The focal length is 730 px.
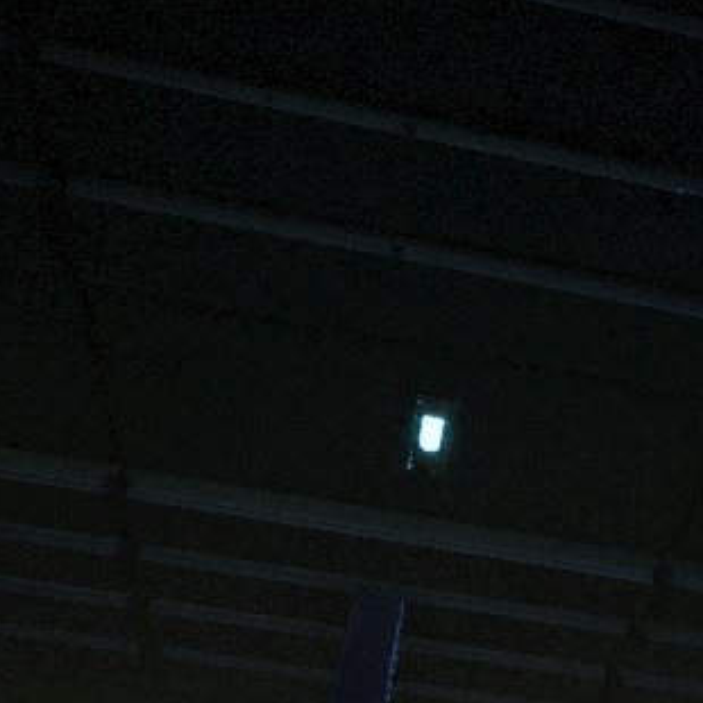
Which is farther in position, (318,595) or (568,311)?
(318,595)

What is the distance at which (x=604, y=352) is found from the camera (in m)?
6.04

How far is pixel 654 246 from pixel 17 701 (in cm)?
1096

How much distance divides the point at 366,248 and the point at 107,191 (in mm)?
2016

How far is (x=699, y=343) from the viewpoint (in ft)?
19.1

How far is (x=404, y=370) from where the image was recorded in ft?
22.4

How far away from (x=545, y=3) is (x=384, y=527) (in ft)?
16.4

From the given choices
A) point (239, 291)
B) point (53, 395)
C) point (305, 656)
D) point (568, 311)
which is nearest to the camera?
point (568, 311)

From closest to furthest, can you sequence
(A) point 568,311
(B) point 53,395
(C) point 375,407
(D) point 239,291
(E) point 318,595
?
(A) point 568,311
(D) point 239,291
(C) point 375,407
(B) point 53,395
(E) point 318,595

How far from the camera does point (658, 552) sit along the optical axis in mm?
7284

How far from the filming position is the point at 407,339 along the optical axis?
255 inches

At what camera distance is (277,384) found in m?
7.19

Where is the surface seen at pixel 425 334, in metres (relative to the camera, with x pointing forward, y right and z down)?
(6.34, 0.66, -0.12)

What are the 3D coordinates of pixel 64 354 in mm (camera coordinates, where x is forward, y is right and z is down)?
(7517, -2591, 114)

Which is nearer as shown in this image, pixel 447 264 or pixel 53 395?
pixel 447 264

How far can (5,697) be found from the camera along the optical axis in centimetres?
1107

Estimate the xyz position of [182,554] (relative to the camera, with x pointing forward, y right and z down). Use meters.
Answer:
(8.52, -1.89, 2.36)

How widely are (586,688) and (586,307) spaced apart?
5.39 meters

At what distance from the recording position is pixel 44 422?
802cm

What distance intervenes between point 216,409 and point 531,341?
3198 mm

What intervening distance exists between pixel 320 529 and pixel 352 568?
647 millimetres

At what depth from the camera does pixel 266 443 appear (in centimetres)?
759

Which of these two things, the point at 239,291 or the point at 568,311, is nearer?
the point at 568,311
